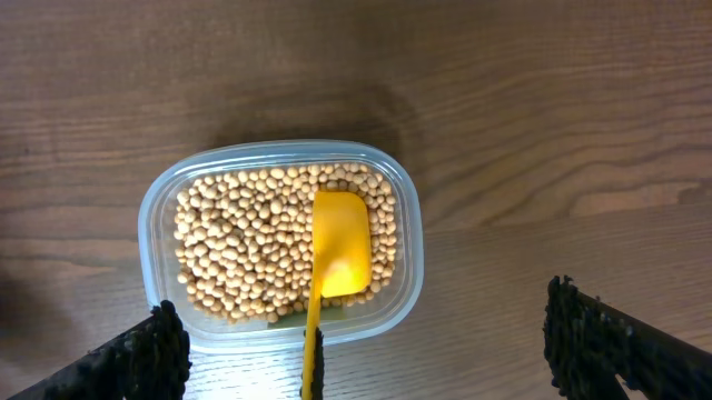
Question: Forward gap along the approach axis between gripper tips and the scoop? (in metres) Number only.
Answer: 0.114

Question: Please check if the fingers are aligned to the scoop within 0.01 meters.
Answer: nope

